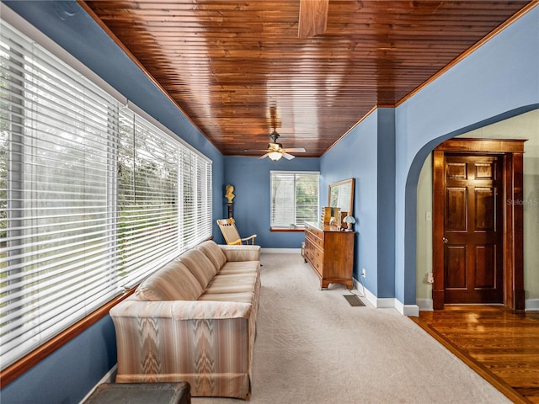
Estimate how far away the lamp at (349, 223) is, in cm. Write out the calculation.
Opposite edges: (348, 214), (348, 231)
Actual size ≈ 25.3 cm
Size in the image = 231 − 214 = 17 px
Focal length ≈ 250 px
Depth = focal length × actual size ÷ size in the image = 250 × 25.3 ÷ 17 = 372.1 cm
